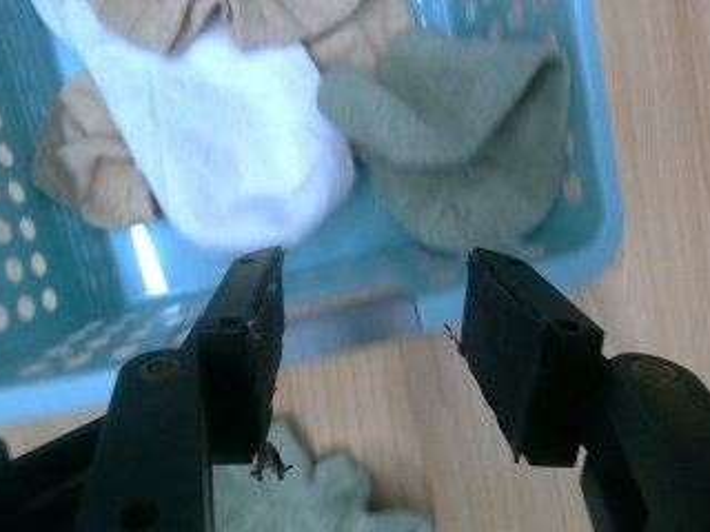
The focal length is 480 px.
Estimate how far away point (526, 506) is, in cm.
24.4
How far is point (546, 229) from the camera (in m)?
0.161
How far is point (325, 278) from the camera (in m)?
0.194
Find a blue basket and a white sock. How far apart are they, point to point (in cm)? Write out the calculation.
Blue basket: at (36, 298), depth ≈ 18.8 cm
White sock: at (240, 154), depth ≈ 19.3 cm
Offset in the image plane ≈ 9.8 cm
Depth offset = 19.3 − 18.8 = 0.5 cm
Distance = √(offset in the image plane² + depth offset²) = √(9.8² + 0.5²) = 9.8 cm
